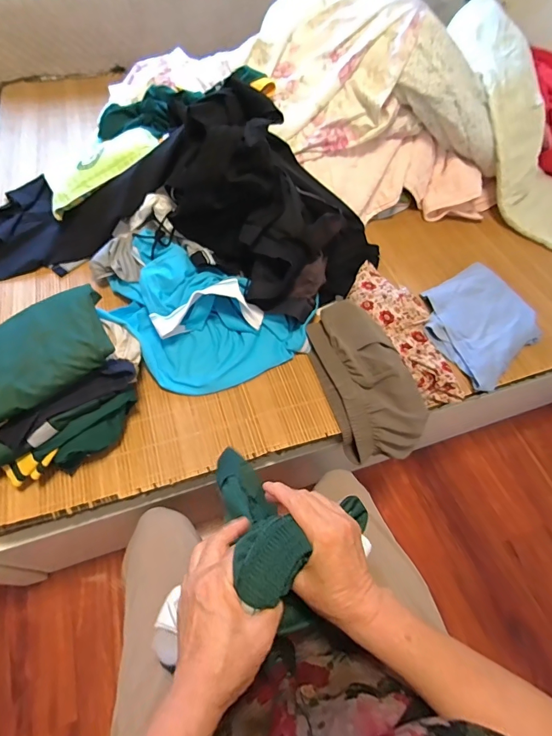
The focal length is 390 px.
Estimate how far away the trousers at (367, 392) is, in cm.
77.4
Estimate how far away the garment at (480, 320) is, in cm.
87.8
